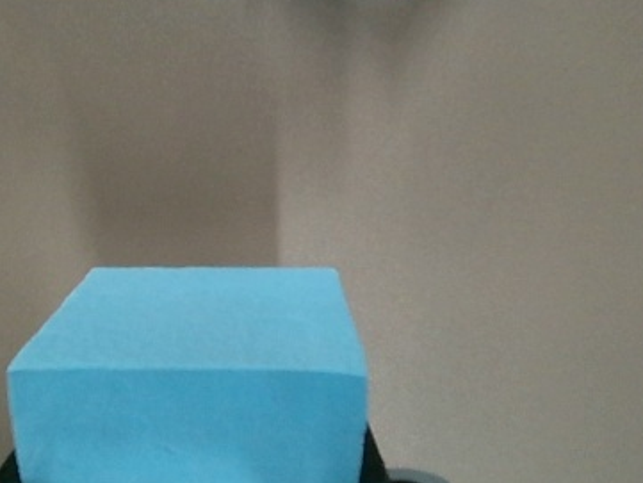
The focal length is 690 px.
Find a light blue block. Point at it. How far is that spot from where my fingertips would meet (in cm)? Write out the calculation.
Where the fingertips would meet: at (204, 456), depth ≈ 16.4 cm
Light blue block: at (189, 400), depth ≈ 11.4 cm
Forward = object depth - fingertip depth = 11.4 - 16.4 = -5.0 cm
Right of the fingertips ≈ 0.1 cm
Down from the fingertips ≈ -2.8 cm
Total distance = √(forward² + right² + down²) = √((-5.0)² + 0.1² + (-2.8)²) = 5.7 cm
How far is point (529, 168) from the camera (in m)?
0.241
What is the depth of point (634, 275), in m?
0.247
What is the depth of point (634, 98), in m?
0.237
